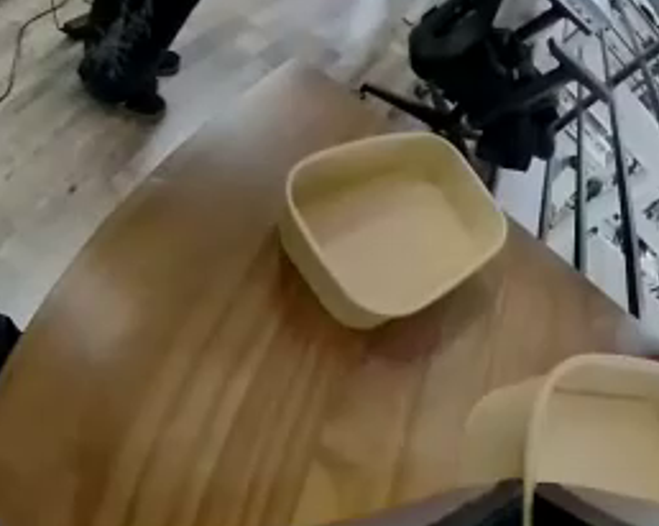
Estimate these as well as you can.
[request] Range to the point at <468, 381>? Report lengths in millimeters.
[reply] 308 mm from the camera.
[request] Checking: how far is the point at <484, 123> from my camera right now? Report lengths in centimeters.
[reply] Close to 113.6 cm.
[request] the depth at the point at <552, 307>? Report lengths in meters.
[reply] It's 0.382 m away.
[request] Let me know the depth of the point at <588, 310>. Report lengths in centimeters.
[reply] Approximately 40.2 cm.
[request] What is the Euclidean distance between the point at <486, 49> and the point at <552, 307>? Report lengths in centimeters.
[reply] About 97.8 cm.
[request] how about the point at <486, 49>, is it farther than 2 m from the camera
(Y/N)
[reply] N
